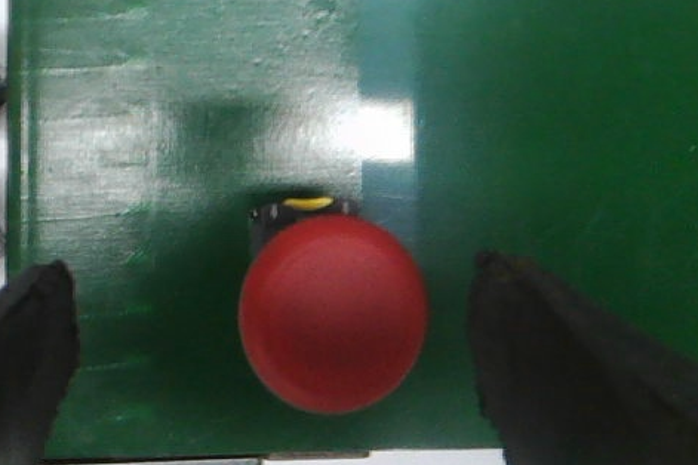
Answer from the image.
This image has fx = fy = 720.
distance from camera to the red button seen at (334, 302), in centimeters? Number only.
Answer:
16.0
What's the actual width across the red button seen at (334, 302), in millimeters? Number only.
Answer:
43
